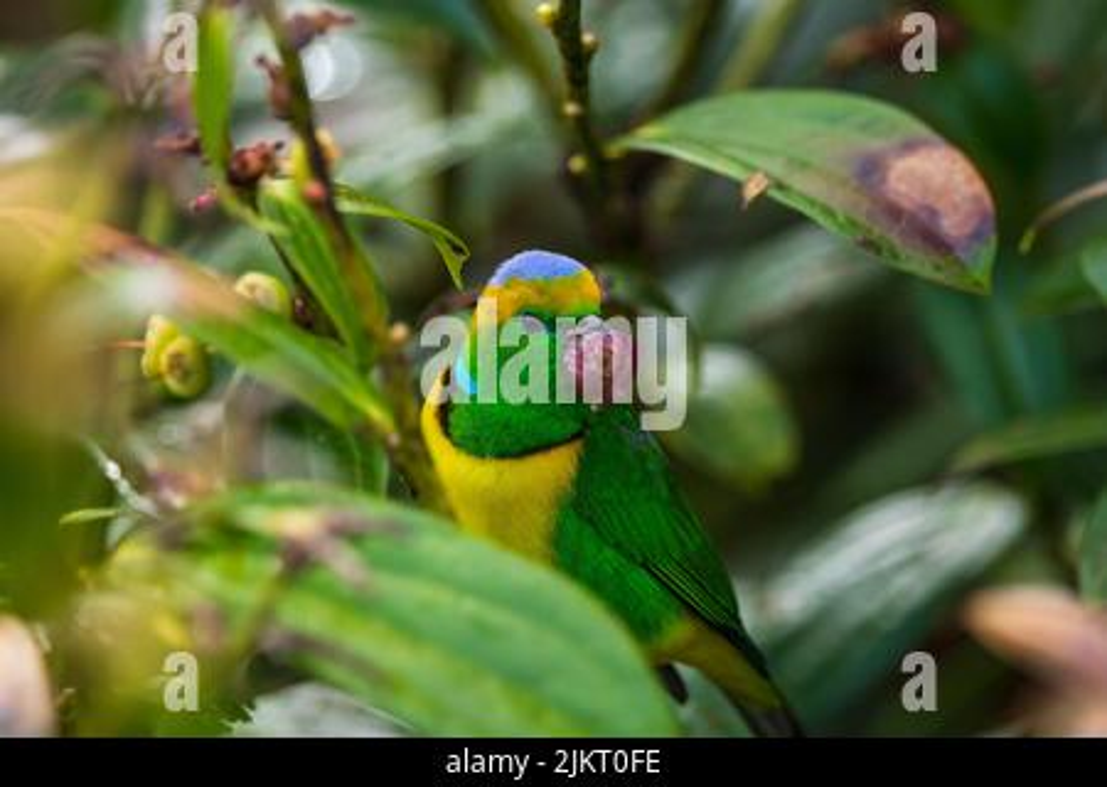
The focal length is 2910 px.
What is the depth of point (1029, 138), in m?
0.863
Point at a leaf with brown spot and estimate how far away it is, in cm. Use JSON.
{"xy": [845, 175], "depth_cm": 61.8}
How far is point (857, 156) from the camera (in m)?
0.622
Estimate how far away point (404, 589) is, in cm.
48.7
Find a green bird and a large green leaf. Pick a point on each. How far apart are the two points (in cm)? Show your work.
Green bird: pixel (586, 483), depth: about 66.9 cm
Large green leaf: pixel (424, 618), depth: about 48.4 cm
Difference across the image: about 3.4 cm
Depth difference = 66.9 - 48.4 = 18.5 cm
Distance = sqrt(difference across the image^2 + depth difference^2) = sqrt(3.4^2 + 18.5^2) = 18.8 cm
